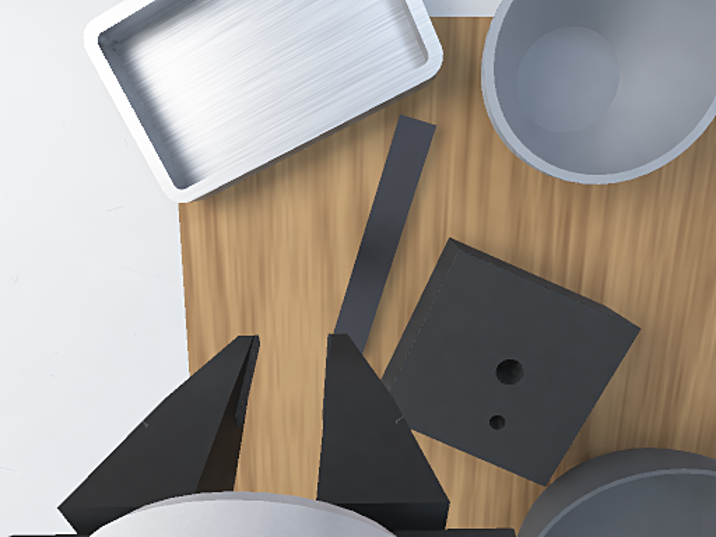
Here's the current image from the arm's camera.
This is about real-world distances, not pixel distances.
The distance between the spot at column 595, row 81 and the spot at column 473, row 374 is 16.9 centimeters.
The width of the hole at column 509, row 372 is 1.5 centimeters.
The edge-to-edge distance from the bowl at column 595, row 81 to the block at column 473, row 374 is 4.9 centimeters.
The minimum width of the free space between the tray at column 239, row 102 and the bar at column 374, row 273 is 0.7 centimeters.
